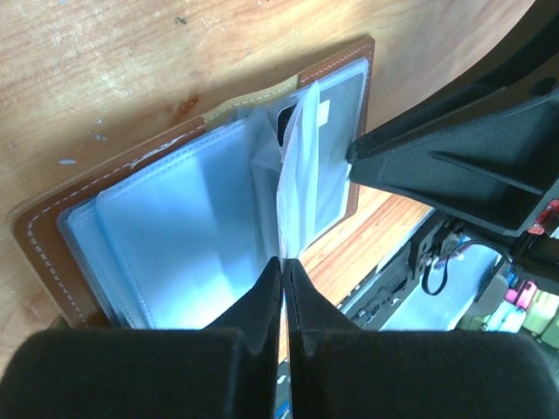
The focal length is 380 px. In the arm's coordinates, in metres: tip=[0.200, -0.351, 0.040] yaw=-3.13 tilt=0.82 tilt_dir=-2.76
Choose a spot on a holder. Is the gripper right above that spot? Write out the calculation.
Holder: at (172, 228)
Spot straight below the gripper: (262, 243)
Error right in the picture ≈ -0.035 m
Error up in the picture ≈ 0.024 m
Picture right, in the arm's axes = (cos(yaw), sin(yaw)) = (cos(-3.13), sin(-3.13)) = (-1.000, -0.012)
Picture up, in the arm's axes = (-sin(yaw), cos(yaw)) = (0.012, -1.000)
Move = error right * picture right + error up * picture up = -0.035 * (-1.000, -0.012) + 0.024 * (0.012, -1.000) = (0.035, -0.024) m
Target = tip + move = (0.200, -0.351) + (0.035, -0.024) = (0.235, -0.375) m
Distance to move = sqrt(0.035^2 + (-0.024)^2) = 0.042 m
Lined up (within 0.02 m)? 0.042 >= 0.02, so no
